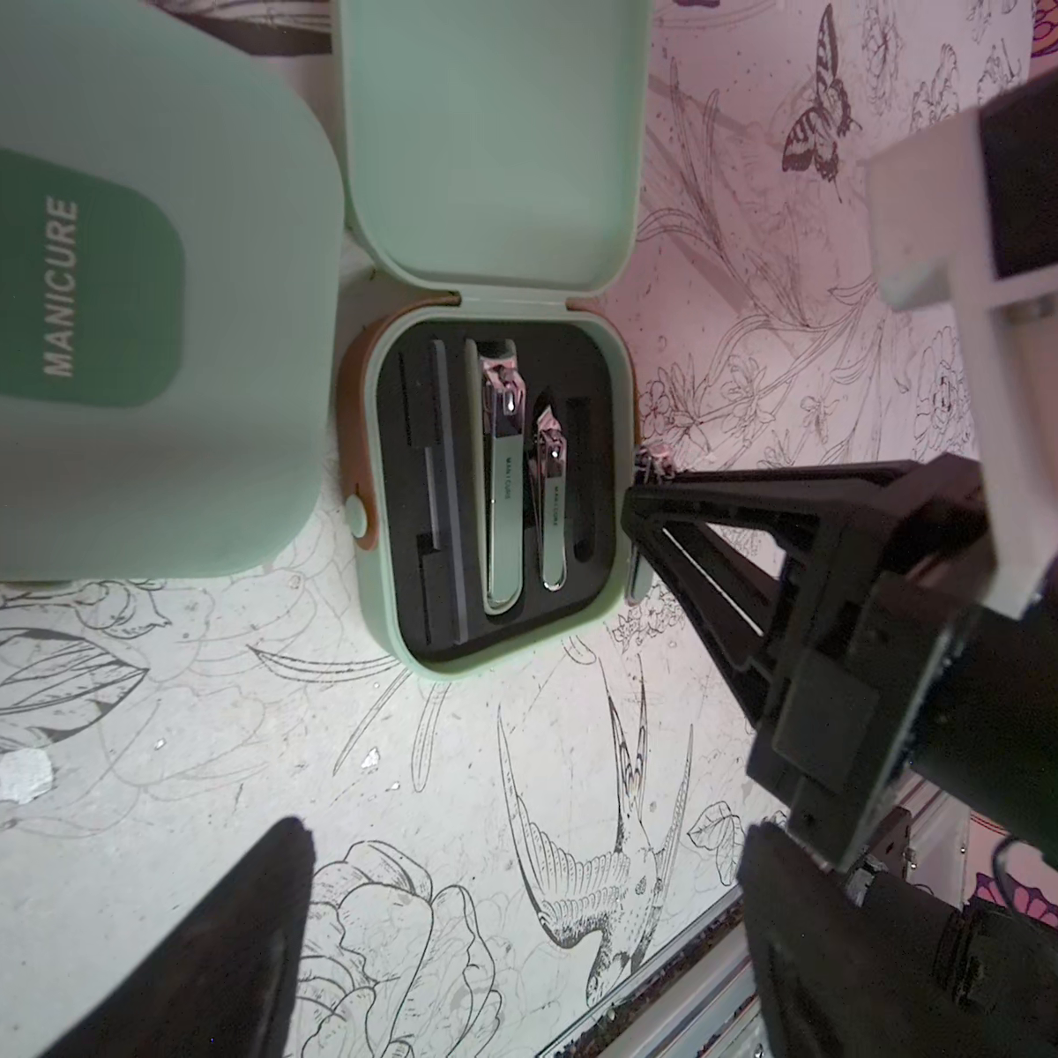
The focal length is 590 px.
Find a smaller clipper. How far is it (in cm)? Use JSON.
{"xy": [552, 443], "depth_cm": 20.6}
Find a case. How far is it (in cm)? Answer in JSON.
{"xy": [493, 93], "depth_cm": 17.9}
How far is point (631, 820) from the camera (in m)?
0.282
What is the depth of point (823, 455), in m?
0.361
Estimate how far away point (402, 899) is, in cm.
20.7
